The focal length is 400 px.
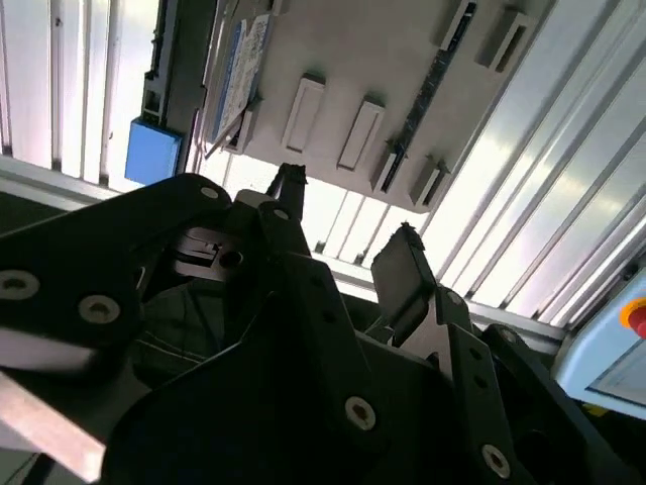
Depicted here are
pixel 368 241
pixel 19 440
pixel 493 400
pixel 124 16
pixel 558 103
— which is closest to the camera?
pixel 19 440

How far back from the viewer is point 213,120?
18.9 centimetres

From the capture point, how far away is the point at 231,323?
10.1 cm

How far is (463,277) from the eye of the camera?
39.2 cm

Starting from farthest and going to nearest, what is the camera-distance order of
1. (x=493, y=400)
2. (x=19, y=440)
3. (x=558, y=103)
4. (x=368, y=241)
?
(x=368, y=241) → (x=558, y=103) → (x=493, y=400) → (x=19, y=440)

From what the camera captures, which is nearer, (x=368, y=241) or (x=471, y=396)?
(x=471, y=396)

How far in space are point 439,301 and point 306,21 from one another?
232 millimetres

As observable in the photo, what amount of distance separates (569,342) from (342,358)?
0.426m

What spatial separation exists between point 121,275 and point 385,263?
9.9 centimetres

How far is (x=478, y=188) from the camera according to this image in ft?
1.123

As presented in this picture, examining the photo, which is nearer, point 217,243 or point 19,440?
point 19,440

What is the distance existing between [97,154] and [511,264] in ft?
1.264

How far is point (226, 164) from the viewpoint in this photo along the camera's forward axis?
1.107 feet

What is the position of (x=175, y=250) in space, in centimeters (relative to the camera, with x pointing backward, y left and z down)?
(-9.9, 3.6, 0.2)

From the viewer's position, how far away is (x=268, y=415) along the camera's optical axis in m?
0.066

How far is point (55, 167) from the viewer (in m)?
0.345

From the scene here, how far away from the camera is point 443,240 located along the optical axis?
371 millimetres

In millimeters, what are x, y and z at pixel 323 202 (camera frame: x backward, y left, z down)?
(-354, -2, -33)

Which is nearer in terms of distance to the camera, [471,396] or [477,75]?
[471,396]

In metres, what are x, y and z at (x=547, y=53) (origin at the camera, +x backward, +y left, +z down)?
(-0.285, -0.163, -0.135)

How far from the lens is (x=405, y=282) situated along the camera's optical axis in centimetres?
13.1

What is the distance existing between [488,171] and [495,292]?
133mm

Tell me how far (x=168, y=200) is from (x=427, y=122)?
255 mm
